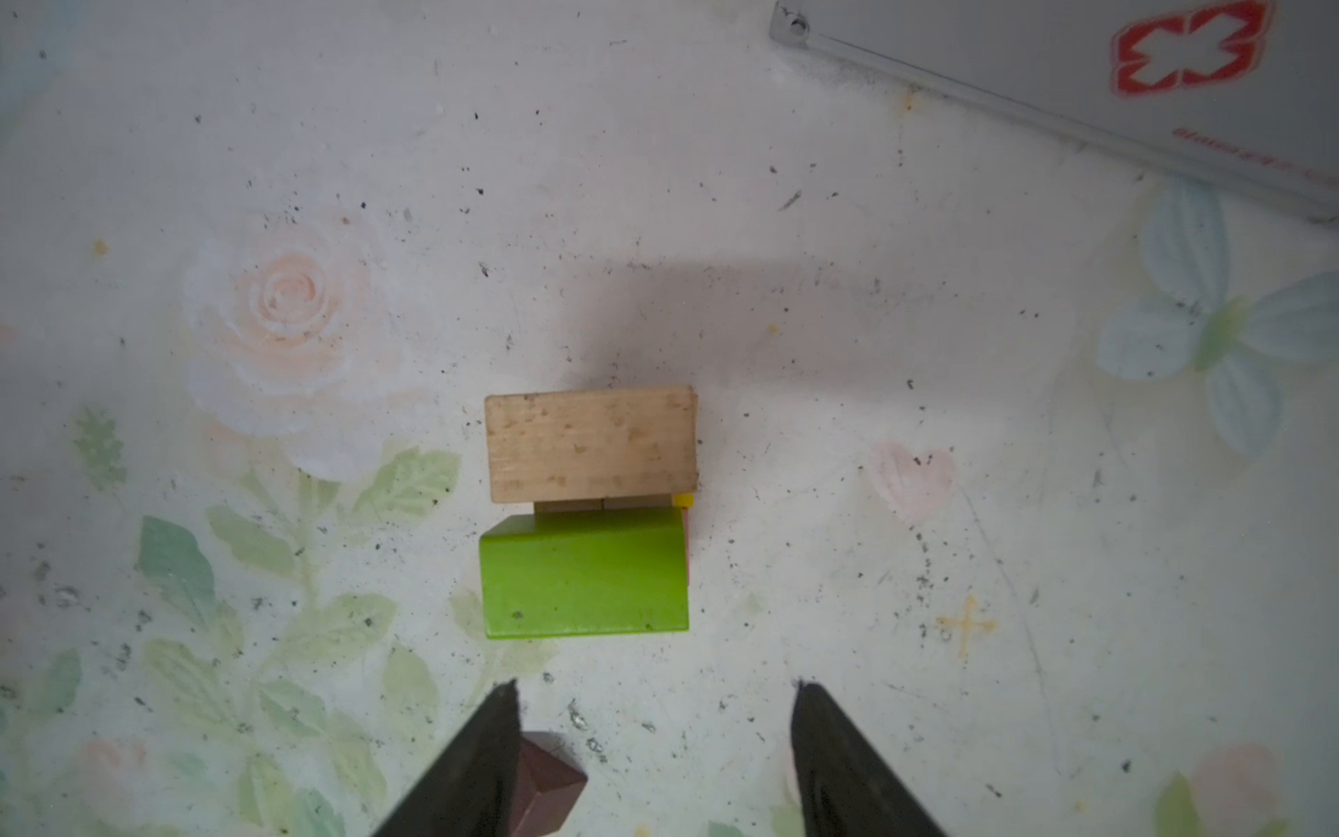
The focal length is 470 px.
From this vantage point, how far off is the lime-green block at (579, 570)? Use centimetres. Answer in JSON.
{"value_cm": 13}
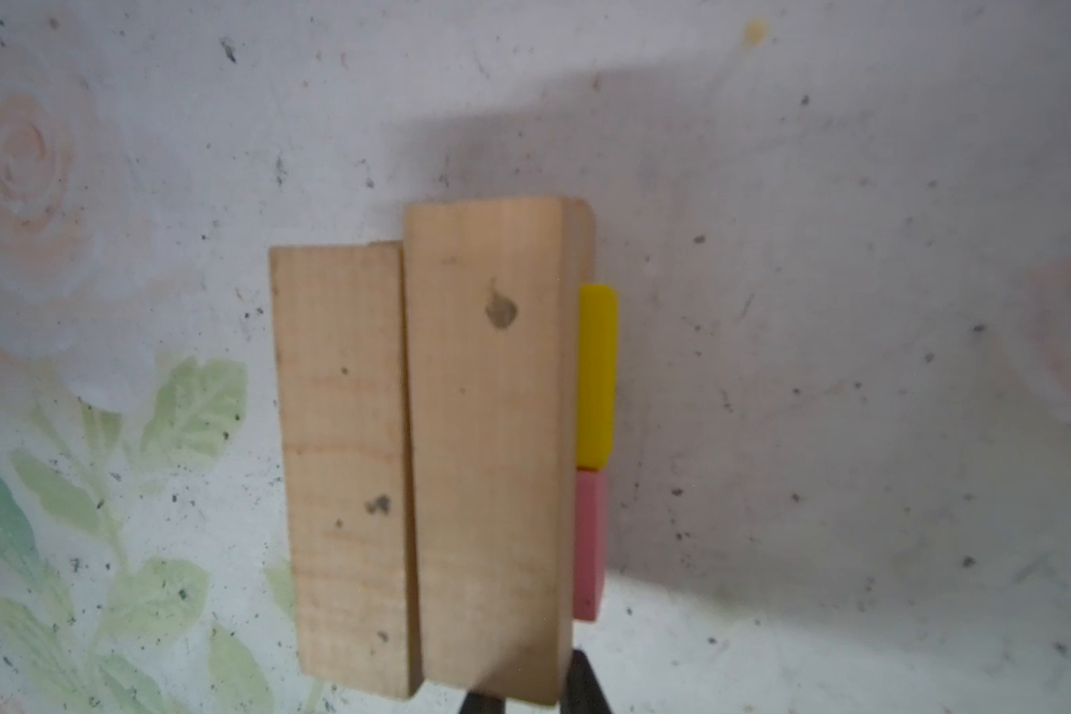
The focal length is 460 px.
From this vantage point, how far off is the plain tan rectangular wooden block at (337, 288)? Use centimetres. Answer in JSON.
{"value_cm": 7}
